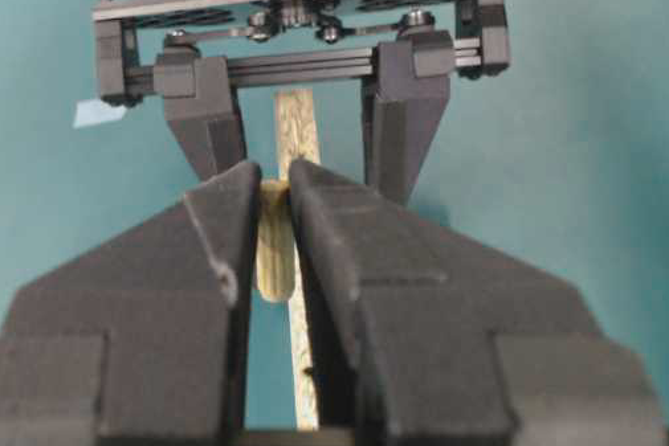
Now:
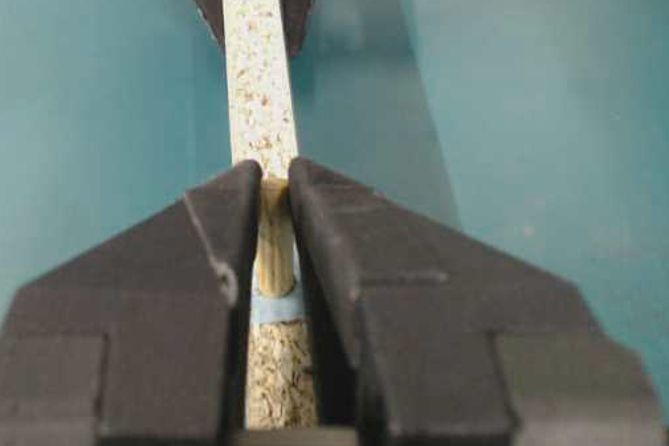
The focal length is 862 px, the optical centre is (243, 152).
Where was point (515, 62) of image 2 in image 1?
hidden
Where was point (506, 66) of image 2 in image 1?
hidden
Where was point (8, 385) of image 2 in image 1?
on the gripper
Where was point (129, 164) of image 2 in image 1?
hidden
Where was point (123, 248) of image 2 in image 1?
on the gripper
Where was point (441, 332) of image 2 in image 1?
on the gripper
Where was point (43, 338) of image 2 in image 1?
on the gripper
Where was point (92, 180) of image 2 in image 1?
hidden
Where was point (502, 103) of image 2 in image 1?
hidden
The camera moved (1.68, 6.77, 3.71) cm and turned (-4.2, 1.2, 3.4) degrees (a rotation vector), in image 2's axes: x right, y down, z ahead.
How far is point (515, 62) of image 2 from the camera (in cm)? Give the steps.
In image 1: hidden, so can't triangulate
Depth by eye ≈ 26.8 cm
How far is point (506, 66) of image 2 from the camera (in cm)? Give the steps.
In image 1: hidden, so can't triangulate
Depth by eye ≈ 26.8 cm
